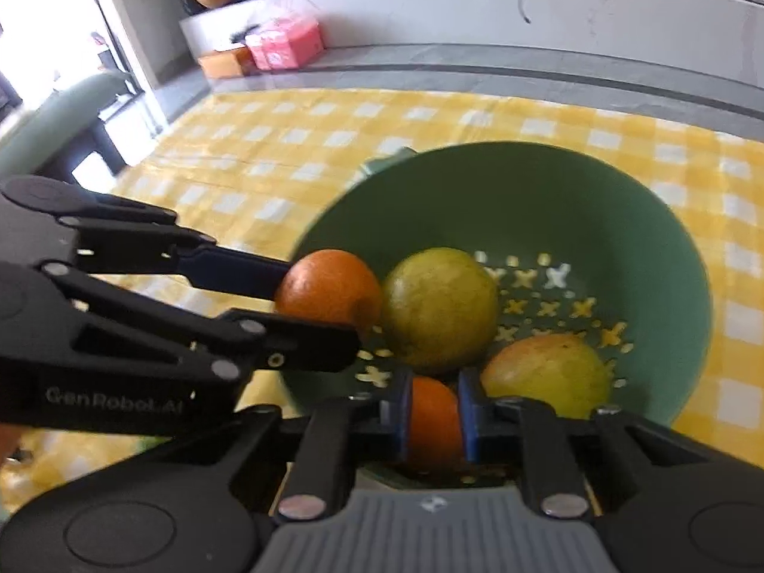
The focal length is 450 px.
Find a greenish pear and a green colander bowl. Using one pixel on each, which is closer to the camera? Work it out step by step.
Greenish pear: pixel (439, 309), depth ≈ 21.4 cm
Green colander bowl: pixel (561, 192), depth ≈ 25.0 cm
Depths: 21.4 < 25.0
Closer: greenish pear
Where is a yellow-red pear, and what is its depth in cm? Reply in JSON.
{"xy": [546, 374], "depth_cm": 18.0}
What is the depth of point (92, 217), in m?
0.14
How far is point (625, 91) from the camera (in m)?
1.20
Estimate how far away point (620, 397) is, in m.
0.21
